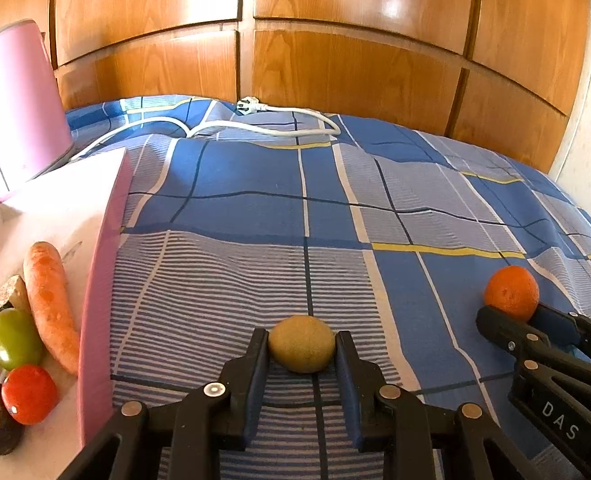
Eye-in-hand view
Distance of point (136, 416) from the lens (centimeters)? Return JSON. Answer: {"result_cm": 5.7}
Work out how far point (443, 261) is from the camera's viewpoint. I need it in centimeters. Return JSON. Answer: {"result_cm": 17.3}
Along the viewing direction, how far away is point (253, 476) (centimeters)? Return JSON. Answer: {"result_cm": 7.1}
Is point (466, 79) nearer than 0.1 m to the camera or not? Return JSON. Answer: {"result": false}
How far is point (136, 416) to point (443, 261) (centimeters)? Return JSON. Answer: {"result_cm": 19.3}
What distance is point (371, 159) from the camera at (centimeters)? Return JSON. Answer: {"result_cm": 27.9}
